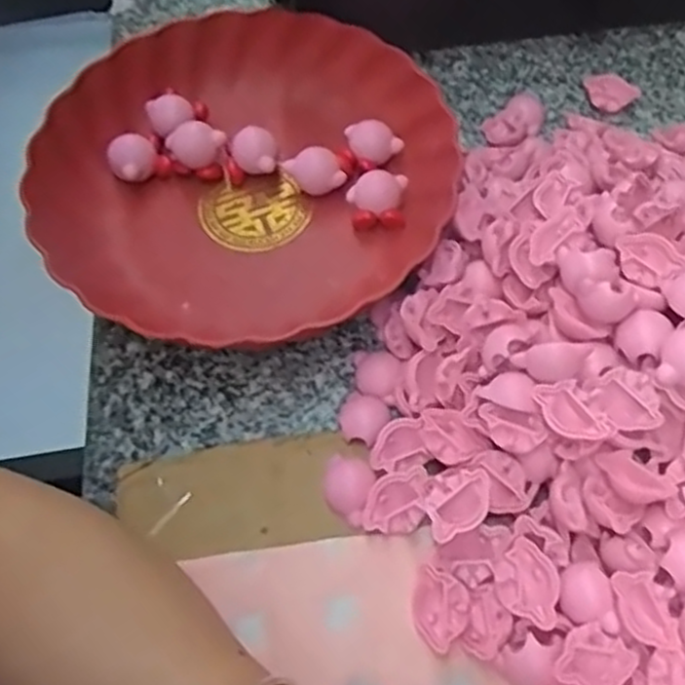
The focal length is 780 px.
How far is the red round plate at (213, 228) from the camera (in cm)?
47.1
